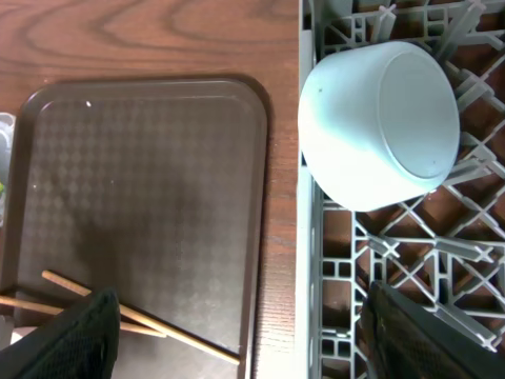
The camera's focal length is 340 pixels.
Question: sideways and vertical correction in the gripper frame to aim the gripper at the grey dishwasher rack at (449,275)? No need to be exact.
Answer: 17 cm to the right and 11 cm down.

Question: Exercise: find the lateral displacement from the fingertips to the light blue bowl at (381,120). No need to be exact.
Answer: 8 cm to the right.

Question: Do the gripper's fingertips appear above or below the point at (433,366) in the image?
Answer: Above.

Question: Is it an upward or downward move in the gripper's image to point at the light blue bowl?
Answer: Up.

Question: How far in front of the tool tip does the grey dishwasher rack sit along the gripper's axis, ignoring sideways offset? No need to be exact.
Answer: 15 cm.

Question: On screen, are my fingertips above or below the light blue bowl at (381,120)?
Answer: Below.

